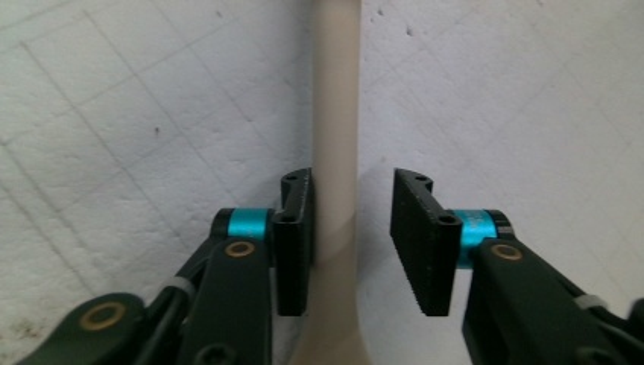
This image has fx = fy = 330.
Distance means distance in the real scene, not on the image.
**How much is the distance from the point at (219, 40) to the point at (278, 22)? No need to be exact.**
About 1 inch, straight-line.

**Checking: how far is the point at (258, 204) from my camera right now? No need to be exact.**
Estimated at 4 inches.

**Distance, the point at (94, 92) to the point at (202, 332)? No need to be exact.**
Straight line: 4 inches.

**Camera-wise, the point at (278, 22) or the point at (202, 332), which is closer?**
The closer one is the point at (202, 332).

